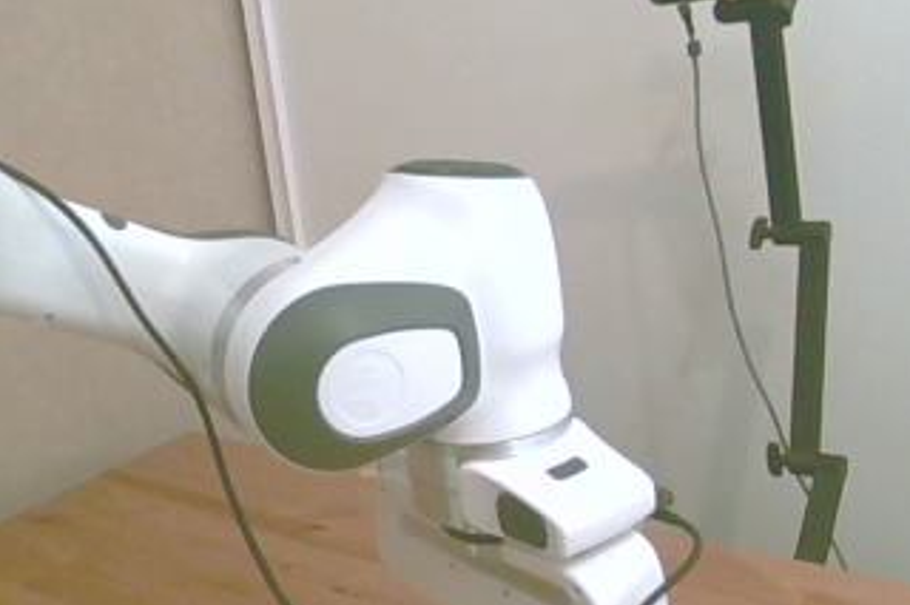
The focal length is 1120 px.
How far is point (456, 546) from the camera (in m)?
0.607
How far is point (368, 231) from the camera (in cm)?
50.6
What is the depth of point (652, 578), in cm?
52.1
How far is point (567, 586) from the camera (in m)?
0.535
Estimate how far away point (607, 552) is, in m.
0.518
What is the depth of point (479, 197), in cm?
50.8
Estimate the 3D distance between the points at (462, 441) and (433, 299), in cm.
8.6
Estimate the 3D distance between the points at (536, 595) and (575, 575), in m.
0.048
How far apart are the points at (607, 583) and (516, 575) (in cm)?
6.9
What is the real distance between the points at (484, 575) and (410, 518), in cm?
6.7
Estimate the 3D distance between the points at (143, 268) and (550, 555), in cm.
24.1
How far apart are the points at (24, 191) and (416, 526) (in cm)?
28.5
